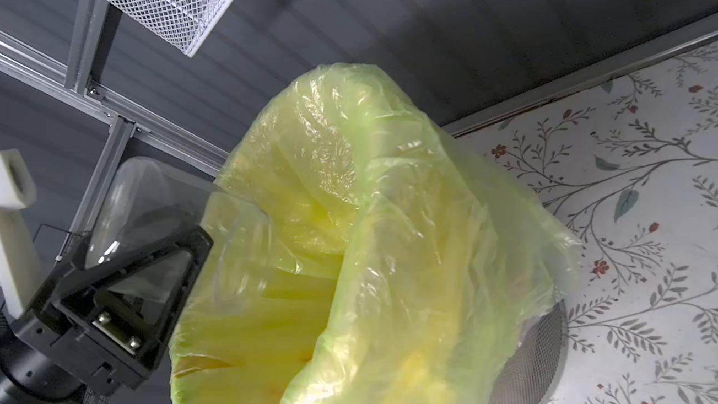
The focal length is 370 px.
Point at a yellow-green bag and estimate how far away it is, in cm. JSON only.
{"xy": [333, 382], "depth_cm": 16.2}
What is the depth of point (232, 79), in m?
0.583
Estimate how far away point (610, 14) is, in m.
0.366
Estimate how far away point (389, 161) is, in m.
0.176
